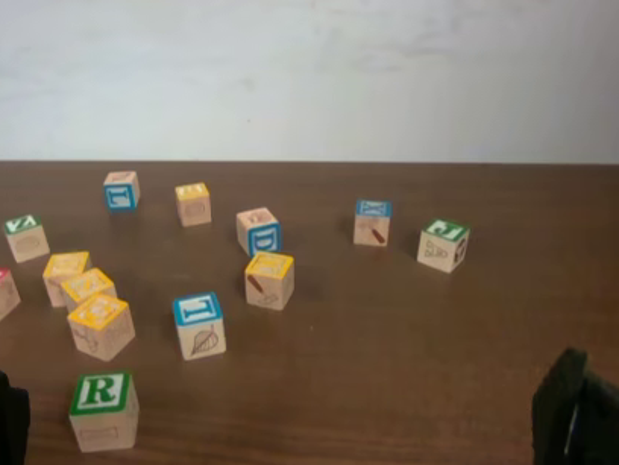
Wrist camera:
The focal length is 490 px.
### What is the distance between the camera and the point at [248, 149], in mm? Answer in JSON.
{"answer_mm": 632}

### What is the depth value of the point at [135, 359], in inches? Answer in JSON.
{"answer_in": 13.0}

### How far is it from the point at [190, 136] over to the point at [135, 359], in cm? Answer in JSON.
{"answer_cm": 36.2}

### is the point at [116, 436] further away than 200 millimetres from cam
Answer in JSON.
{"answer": true}

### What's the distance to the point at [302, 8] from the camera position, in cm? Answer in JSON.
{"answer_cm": 54.8}

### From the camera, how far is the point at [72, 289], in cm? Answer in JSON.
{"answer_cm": 34.4}

